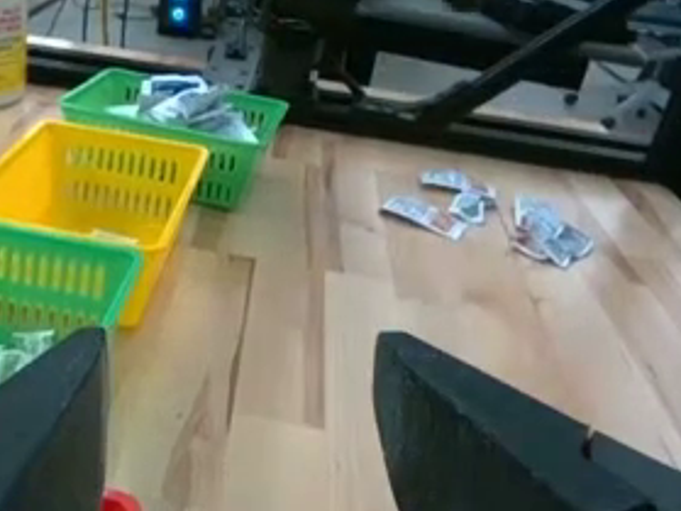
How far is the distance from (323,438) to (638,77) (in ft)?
2.171

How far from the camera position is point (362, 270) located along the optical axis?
545 mm

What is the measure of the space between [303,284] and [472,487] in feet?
1.413

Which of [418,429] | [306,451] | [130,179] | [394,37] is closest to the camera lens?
[418,429]

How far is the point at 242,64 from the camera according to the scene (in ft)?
2.541

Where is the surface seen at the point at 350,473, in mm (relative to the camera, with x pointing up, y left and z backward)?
(-100, -3, -377)

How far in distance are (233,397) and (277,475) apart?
5.5 centimetres

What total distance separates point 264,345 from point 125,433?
0.352 feet

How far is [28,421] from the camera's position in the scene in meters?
0.072

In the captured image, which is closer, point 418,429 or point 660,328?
point 418,429

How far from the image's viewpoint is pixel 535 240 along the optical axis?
644 mm

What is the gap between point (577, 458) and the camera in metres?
0.077

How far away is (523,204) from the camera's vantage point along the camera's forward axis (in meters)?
0.699

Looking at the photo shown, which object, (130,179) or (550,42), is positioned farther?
(550,42)

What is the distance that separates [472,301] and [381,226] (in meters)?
0.102

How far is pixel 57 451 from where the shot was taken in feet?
0.239

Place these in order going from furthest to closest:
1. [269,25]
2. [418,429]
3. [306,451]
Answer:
[269,25], [306,451], [418,429]

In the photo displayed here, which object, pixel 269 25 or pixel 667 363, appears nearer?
pixel 667 363

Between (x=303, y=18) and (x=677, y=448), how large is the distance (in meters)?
0.467

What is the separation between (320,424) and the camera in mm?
401

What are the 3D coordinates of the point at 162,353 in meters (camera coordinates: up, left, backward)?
(-0.053, 0.096, -0.419)

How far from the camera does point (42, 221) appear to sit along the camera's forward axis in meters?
0.512

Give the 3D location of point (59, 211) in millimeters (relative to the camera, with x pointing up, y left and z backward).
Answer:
(30, 195, -526)
